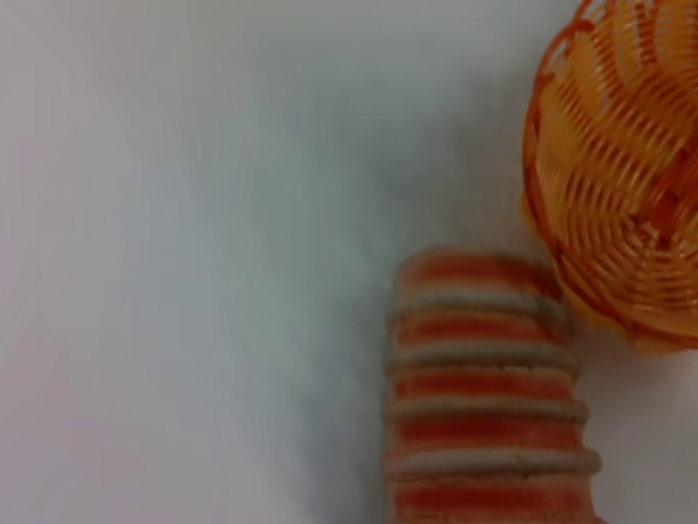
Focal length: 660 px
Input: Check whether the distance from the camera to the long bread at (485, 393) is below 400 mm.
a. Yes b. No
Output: a.
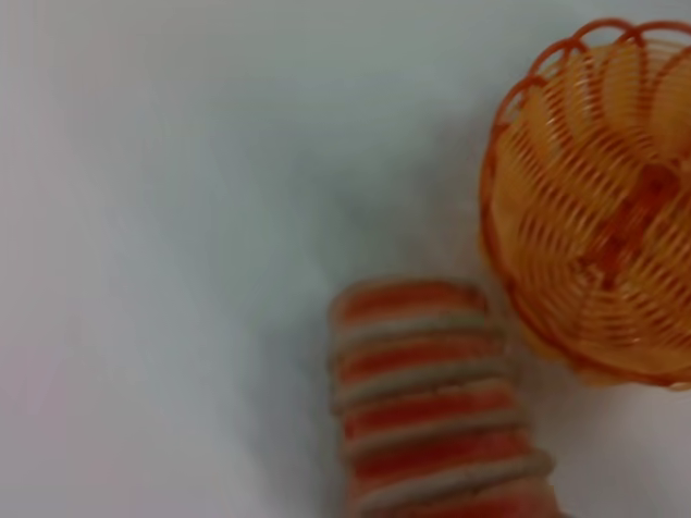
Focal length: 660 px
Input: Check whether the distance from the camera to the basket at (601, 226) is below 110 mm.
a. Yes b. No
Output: b.
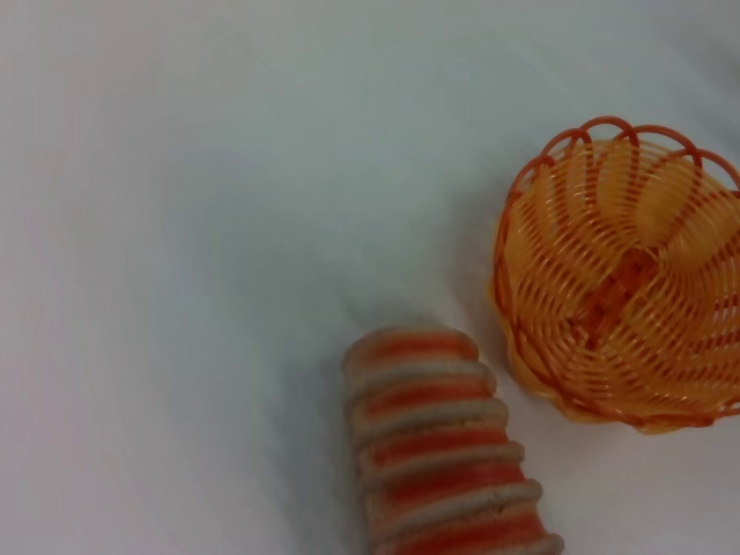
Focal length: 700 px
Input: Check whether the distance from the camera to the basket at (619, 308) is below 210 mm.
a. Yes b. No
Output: b.
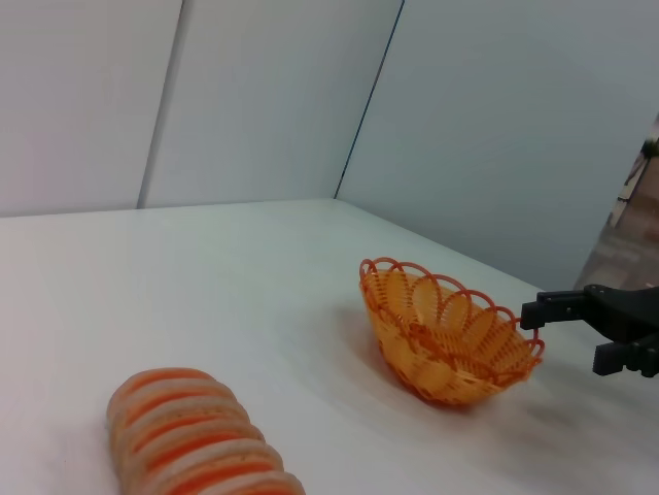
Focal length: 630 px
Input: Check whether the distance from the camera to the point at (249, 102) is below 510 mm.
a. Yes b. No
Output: b.
